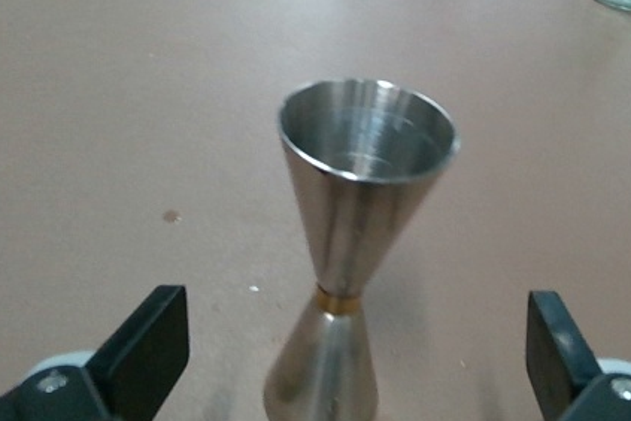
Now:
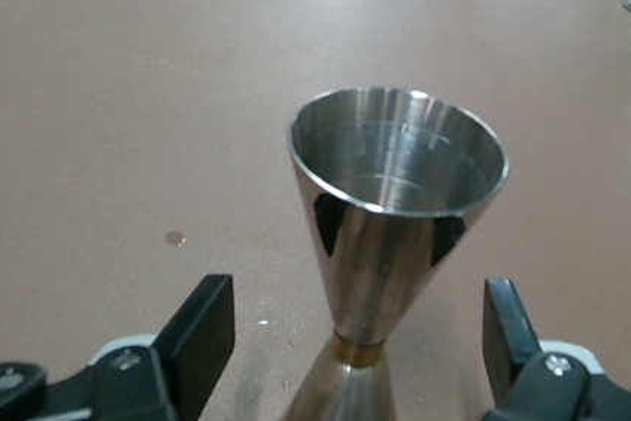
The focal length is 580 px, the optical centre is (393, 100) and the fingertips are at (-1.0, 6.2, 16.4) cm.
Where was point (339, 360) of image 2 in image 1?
[322, 310]
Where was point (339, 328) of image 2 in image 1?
[322, 282]
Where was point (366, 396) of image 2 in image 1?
[345, 340]
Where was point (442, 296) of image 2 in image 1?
[413, 262]
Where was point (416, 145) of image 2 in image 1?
[385, 127]
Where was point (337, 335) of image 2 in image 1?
[320, 288]
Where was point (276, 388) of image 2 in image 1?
[267, 343]
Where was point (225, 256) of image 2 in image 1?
[218, 231]
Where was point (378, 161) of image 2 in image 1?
[352, 141]
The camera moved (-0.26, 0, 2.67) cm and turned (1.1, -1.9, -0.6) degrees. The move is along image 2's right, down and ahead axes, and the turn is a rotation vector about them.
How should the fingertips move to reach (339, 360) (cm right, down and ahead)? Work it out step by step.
Same point in image 1: (322, 310)
Lens distortion: small
Without the rotation = (322, 310) rotated by (-1.1, 1.9, 0.6) degrees = (339, 321)
Shift in y = 321 - 360 = -39 px
Pixels from centre = 321 - 100 = 221 px
Depth = (focal length * move down - pixels from centre * move ahead) / shift = (580 * 0 - 221 * 2.67) / (-39) = (0 - 590.07) / (-39) = -590.07 / (-39) = 15.1 cm
Right of the camera = (x - centre x) * depth / focal length = (339 - 393) * 15.1 / 580 = -1.4 cm
Down from the camera = (y - centre y) * depth / focal length = (360 - 100) * 15.1 / 580 = 6.8 cm
Offset = (right, down, depth) - fingertips = (-1.4, 6.8, 15.1) - (-1.0, 6.2, 16.4) = (-0.4, 0.6, -1.3) cm
Between the fingers? yes
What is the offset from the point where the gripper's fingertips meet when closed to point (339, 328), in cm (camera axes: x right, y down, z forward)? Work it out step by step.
Same point in image 1: (322, 282)
Lens distortion: small
Without the rotation = (322, 282) rotated by (-1.1, 1.9, 0.6) degrees = (339, 293)
Shift in y = 293 - 328 = -35 px
Pixels from centre = 293 - 100 = 193 px
Depth = (focal length * move down - pixels from centre * move ahead) / shift = (580 * 0 - 193 * 2.67) / (-35) = (0 - 515.31) / (-35) = -515.31 / (-35) = 14.7 cm
Right of the camera = (x - centre x) * depth / focal length = (339 - 393) * 14.7 / 580 = -1.4 cm
Down from the camera = (y - centre y) * depth / focal length = (328 - 100) * 14.7 / 580 = 5.8 cm
Offset = (right, down, depth) - fingertips = (-1.4, 5.8, 14.7) - (-1.0, 6.2, 16.4) = (-0.4, -0.4, -1.7) cm
Between the fingers? yes
